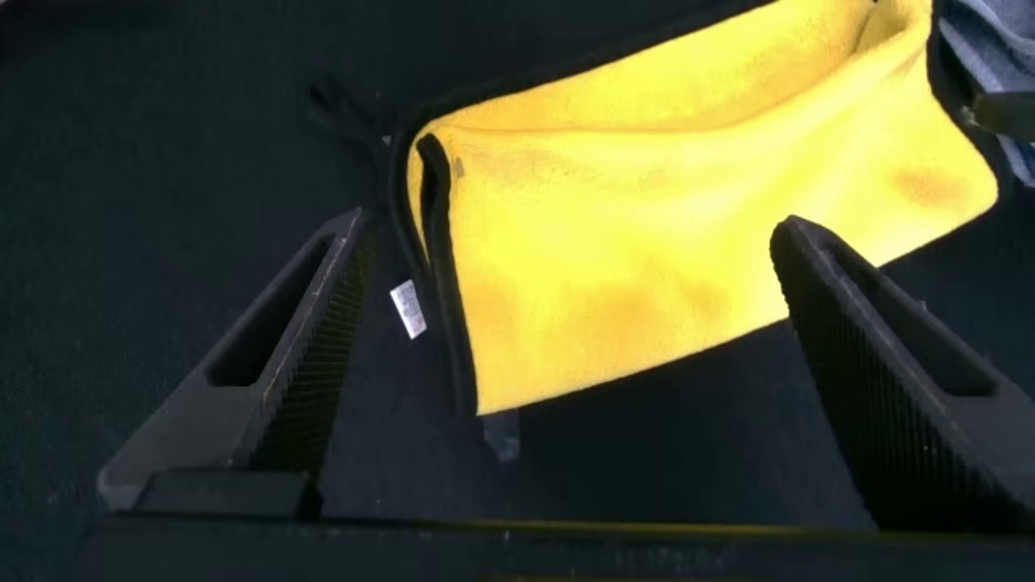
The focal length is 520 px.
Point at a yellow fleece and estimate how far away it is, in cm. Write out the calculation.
Position in the image: (634, 168)
Endpoints: (651, 47), (748, 330)
Size in the image = √((748 - 651)² + (330 - 47)²) = 299 px
Physical size ≈ 14.1 cm
Depth = focal length · physical size / size in the image = 520 · 14.1 / 299 = 24.5 cm
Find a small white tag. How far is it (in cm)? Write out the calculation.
Position in the image: (405, 293)
Endpoints: (400, 285), (421, 333)
Size in the image = √((421 - 400)² + (333 - 285)²) = 52 px
Physical size ≈ 2.4 cm
Depth = focal length · physical size / size in the image = 520 · 2.4 / 52 = 24.0 cm
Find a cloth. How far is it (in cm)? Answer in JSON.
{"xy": [990, 47], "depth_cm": 25.9}
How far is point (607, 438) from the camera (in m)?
0.252
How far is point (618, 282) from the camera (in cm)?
23.6
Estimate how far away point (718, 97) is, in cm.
24.9
